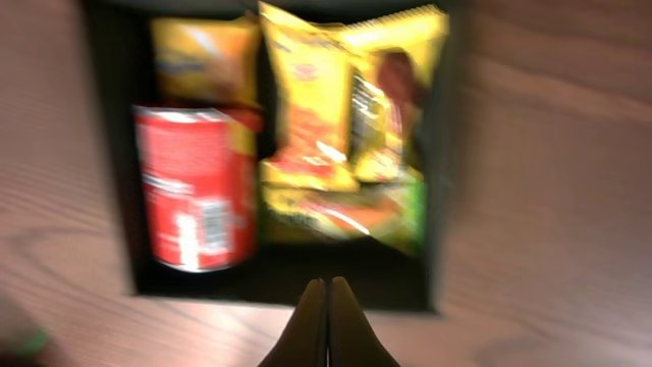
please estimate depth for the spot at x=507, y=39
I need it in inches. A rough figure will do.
9
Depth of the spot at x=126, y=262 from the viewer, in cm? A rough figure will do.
21
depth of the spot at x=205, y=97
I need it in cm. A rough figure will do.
22
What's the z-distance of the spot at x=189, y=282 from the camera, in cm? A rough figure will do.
22
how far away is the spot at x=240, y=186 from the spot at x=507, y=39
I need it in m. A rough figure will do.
0.20
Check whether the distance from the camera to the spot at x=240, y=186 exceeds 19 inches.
No.
